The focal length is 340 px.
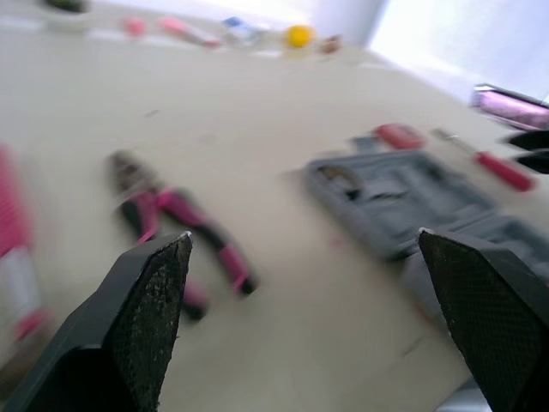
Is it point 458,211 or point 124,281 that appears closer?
point 124,281

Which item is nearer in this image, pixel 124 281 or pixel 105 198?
pixel 124 281

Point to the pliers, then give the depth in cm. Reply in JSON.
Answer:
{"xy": [181, 209], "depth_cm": 21.9}

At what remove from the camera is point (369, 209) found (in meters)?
0.287

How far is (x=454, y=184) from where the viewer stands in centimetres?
37.1

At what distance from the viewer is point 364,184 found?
31.4 centimetres

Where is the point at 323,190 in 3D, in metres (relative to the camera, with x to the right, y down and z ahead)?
(0.040, -0.014, 0.287)

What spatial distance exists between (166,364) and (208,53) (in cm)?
54.0

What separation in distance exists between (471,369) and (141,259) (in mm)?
79

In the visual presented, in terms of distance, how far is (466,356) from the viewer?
8.0cm

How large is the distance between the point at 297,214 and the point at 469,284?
0.627 feet

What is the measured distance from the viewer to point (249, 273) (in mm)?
192

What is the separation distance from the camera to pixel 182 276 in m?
0.094

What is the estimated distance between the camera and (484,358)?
7.3 cm

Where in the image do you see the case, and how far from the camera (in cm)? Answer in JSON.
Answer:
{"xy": [403, 201], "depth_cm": 31.3}

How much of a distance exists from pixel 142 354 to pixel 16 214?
6.27 inches

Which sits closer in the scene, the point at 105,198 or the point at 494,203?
the point at 105,198

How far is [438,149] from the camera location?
473mm

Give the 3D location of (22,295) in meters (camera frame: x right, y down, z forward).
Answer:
(-0.110, 0.038, 0.144)
